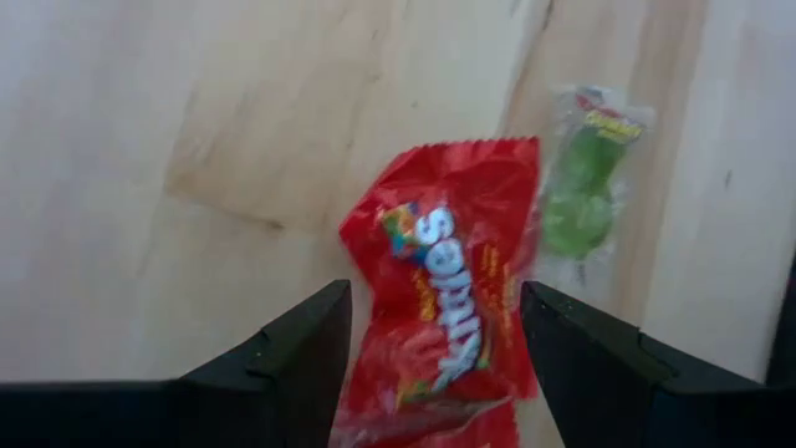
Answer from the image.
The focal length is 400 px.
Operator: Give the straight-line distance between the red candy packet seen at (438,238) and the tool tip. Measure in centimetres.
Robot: Approx. 1.6 cm
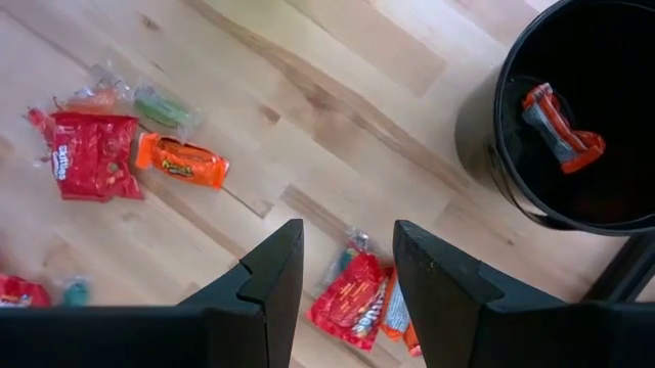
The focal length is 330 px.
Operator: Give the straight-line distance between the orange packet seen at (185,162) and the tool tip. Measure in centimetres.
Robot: Approx. 23.2 cm
